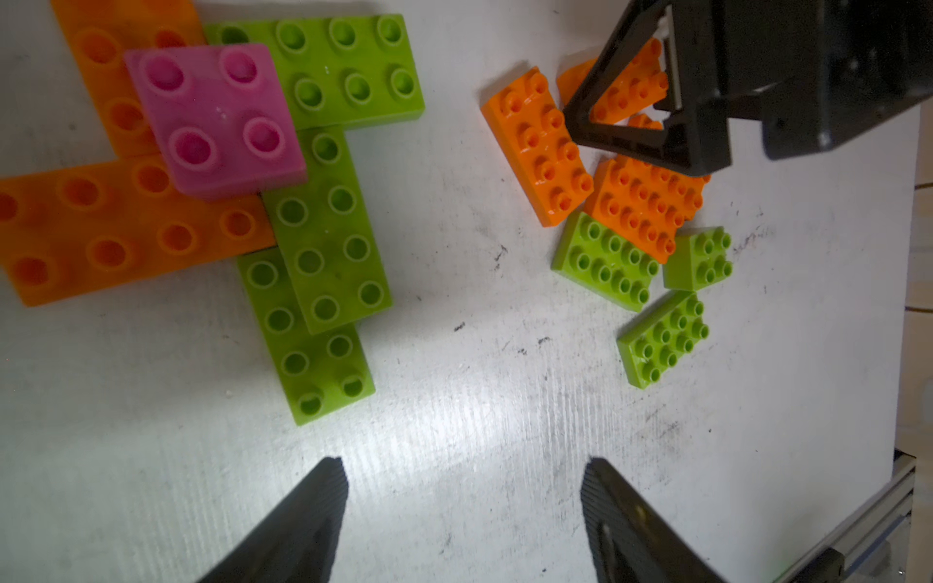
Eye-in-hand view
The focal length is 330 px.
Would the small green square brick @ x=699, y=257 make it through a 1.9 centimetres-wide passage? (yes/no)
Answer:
no
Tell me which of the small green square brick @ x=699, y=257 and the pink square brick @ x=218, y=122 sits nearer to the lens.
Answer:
pink square brick
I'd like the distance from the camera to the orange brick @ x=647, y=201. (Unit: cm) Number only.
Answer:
18.7
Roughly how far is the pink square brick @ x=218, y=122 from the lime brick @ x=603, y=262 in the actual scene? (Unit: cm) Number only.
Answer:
17.0
